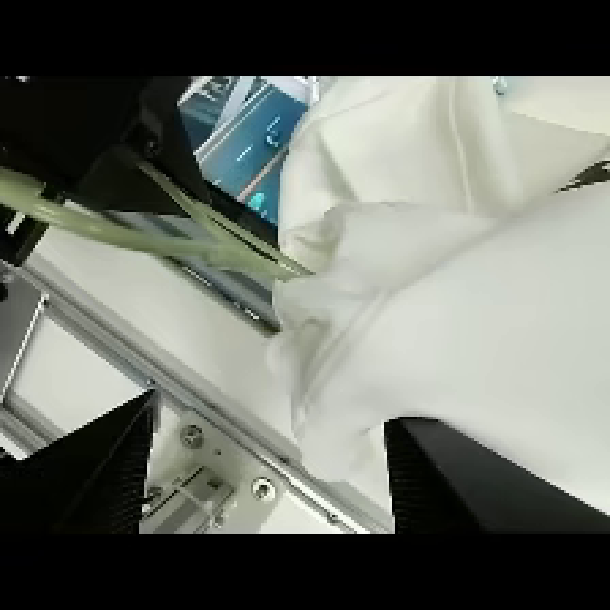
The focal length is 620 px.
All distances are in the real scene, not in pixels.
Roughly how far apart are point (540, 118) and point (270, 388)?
0.858 feet

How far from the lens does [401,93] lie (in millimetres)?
354

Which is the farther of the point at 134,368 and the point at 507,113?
the point at 134,368

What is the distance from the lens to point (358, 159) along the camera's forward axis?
371 millimetres

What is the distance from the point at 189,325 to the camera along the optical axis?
51.0 cm

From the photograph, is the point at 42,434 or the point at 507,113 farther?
the point at 42,434

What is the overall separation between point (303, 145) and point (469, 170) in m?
0.098

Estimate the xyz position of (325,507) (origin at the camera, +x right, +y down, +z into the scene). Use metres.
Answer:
(0.048, 0.134, 0.494)

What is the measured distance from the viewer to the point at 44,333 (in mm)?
573

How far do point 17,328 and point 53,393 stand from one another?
2.72 inches

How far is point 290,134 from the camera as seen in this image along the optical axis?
42.7cm

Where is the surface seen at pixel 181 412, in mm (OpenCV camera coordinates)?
(-70, 62, 524)

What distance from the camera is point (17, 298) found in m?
0.561

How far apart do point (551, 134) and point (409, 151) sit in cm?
7.9

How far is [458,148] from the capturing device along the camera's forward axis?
36.2 centimetres

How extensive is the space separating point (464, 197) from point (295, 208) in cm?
10.0

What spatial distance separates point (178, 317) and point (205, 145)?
13.9 centimetres

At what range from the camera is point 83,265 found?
0.541m

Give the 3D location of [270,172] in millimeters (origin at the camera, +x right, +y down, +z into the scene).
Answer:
(5, -116, 438)

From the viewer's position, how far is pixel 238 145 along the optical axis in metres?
0.445

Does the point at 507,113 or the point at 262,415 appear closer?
the point at 507,113
